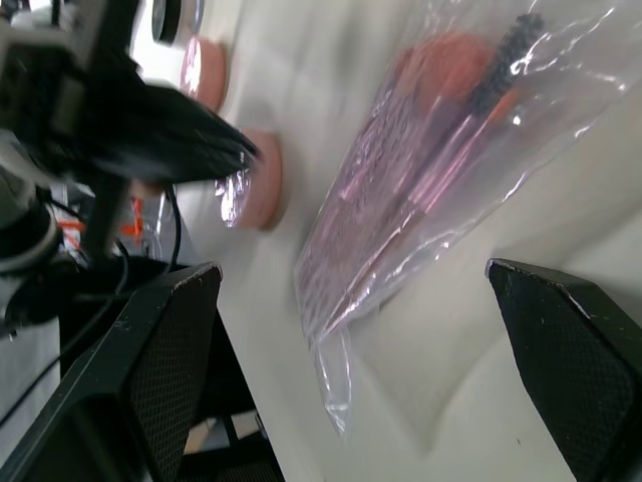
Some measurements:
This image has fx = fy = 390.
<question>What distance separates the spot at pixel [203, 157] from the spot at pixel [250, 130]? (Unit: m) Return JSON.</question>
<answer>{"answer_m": 0.100}</answer>
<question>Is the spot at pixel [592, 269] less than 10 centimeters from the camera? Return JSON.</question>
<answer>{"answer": true}</answer>
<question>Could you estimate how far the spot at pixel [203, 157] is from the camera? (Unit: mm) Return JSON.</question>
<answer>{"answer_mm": 124}</answer>
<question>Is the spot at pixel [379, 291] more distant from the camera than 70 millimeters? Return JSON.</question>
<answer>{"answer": true}</answer>
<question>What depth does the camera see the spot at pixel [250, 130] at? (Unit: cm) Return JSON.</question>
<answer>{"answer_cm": 21.8}</answer>
